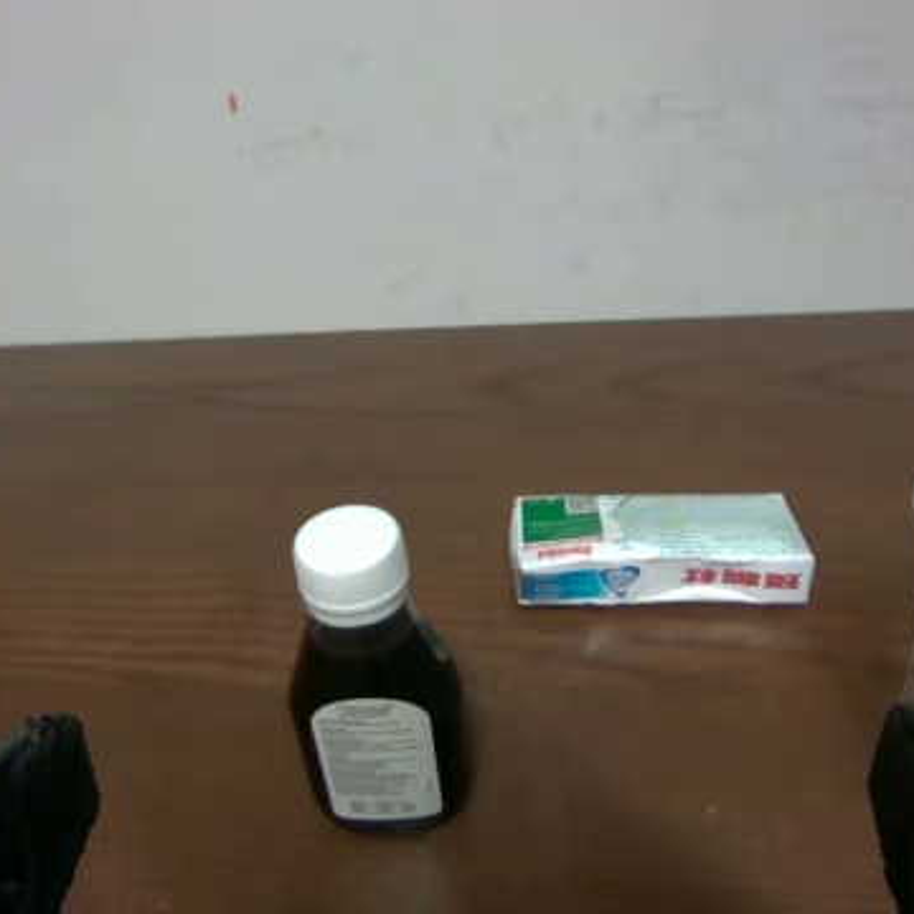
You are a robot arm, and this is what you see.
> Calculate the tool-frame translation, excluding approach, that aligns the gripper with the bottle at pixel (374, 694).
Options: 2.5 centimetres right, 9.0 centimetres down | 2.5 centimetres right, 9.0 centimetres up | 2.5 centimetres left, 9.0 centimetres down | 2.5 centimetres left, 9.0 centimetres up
2.5 centimetres left, 9.0 centimetres down
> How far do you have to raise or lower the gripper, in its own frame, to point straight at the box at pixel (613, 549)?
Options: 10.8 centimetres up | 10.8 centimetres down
10.8 centimetres down
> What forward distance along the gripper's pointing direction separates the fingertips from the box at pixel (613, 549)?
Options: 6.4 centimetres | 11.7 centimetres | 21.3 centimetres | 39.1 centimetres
21.3 centimetres
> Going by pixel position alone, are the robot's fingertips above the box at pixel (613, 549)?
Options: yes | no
no
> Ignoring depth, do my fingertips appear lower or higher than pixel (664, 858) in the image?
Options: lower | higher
higher
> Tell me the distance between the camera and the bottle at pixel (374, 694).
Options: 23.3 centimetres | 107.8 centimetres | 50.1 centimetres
23.3 centimetres
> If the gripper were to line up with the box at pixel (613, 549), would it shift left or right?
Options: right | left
right
